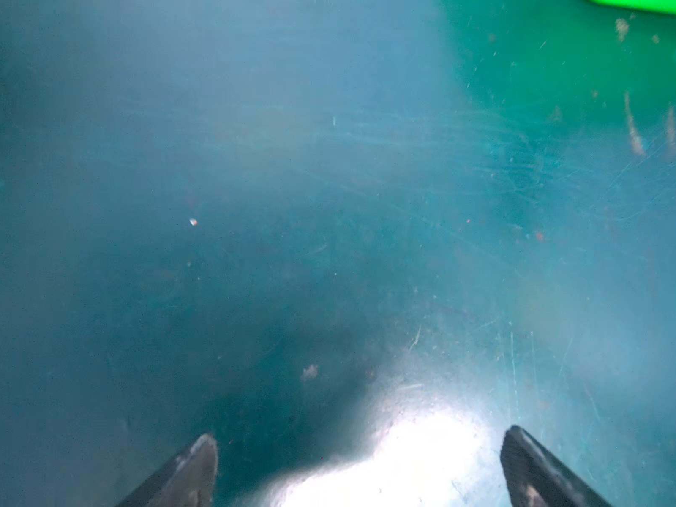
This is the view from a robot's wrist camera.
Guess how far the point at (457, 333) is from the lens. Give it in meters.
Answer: About 0.150 m from the camera.
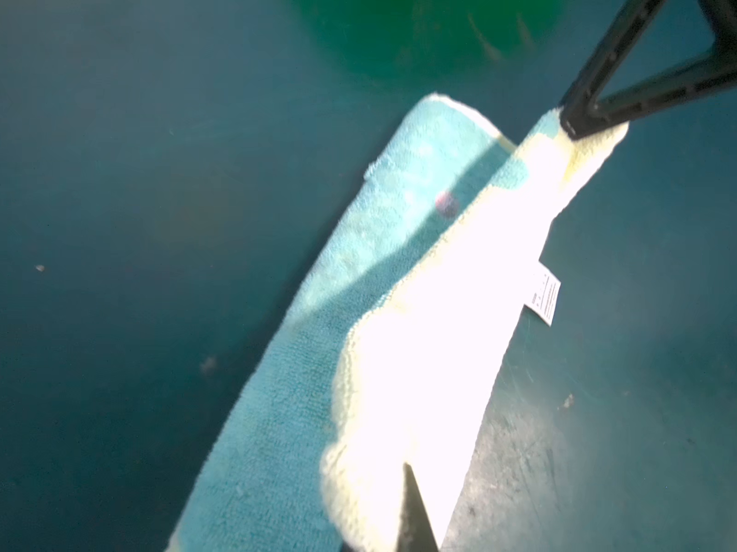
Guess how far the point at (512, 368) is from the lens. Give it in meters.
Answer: About 0.165 m from the camera.
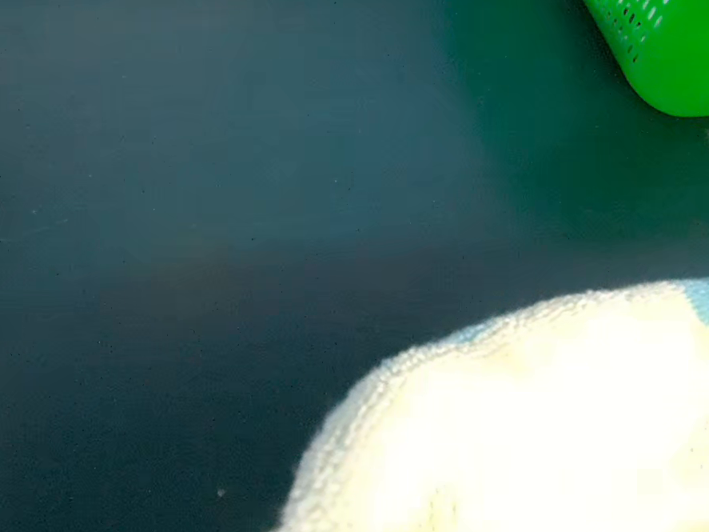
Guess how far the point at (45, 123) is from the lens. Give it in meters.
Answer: About 0.231 m from the camera.
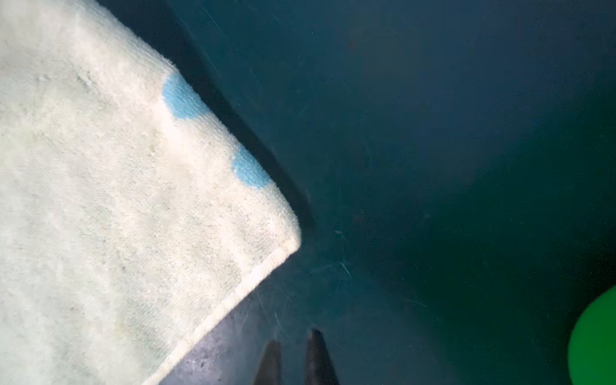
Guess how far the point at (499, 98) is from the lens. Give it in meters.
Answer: About 0.147 m from the camera.
